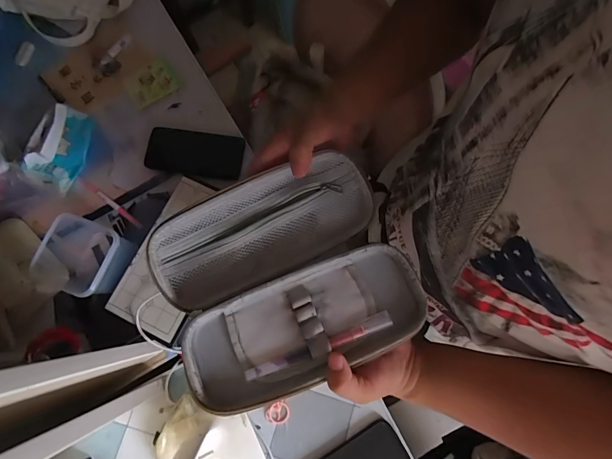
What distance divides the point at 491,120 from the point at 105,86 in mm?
692

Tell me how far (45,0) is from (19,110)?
0.219m

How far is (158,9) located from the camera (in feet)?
2.355

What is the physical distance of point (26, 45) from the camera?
69.1cm

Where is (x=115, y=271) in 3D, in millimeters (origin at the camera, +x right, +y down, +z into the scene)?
(-284, 63, 524)

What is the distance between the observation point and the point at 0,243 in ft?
1.873

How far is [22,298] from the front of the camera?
515 mm

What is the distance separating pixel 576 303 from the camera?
0.709ft

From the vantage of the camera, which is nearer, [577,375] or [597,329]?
[597,329]

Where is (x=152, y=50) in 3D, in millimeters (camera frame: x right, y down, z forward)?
(-299, -348, 685)

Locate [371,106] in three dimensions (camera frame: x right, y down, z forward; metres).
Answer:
(0.076, -0.142, 0.407)

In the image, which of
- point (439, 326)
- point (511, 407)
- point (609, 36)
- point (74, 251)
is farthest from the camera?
point (74, 251)

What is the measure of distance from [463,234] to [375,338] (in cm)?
12.3

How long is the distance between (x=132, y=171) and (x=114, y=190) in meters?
0.045

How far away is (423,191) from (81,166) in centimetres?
57.7

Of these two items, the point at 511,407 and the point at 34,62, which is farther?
the point at 34,62

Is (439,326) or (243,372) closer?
(243,372)

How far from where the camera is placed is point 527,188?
0.229 meters

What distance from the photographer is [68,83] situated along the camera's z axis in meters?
0.676

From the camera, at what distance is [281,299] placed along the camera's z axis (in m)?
0.339

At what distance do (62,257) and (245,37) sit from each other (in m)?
1.285

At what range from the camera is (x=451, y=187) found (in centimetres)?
30.9

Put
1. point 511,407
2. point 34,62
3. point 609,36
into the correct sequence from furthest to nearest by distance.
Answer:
point 34,62 → point 511,407 → point 609,36
